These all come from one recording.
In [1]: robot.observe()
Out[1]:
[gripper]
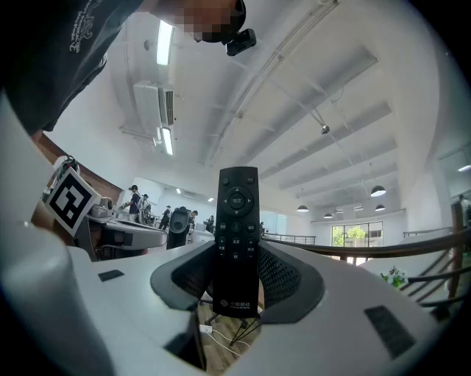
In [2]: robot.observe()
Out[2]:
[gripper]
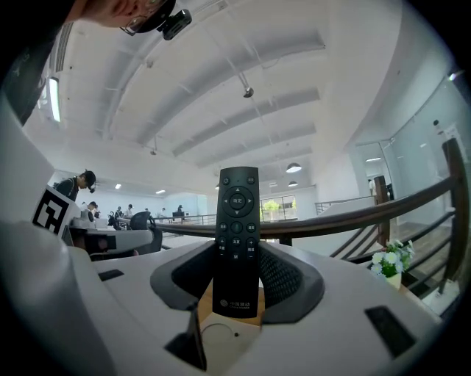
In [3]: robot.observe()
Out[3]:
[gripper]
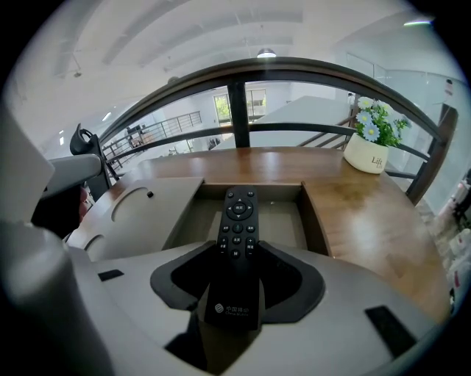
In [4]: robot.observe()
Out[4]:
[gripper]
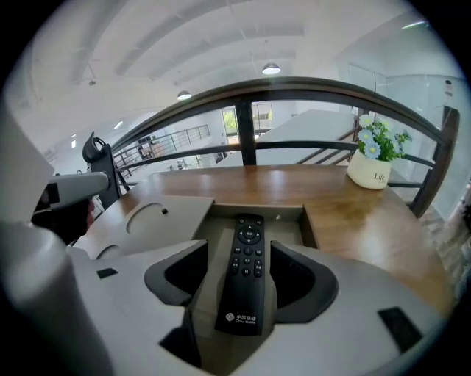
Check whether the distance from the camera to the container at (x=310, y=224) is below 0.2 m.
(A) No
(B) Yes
(B)
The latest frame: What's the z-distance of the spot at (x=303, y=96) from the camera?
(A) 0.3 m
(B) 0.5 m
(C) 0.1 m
(A)
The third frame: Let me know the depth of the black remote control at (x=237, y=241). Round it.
0.1 m
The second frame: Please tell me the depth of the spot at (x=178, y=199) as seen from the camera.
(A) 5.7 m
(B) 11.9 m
(A)
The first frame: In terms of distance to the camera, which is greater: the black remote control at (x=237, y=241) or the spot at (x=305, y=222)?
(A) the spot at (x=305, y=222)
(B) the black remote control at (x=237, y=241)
(A)
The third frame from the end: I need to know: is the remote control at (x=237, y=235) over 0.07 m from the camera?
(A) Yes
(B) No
(A)
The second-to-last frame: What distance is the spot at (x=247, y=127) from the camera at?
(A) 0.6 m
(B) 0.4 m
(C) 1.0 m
(B)
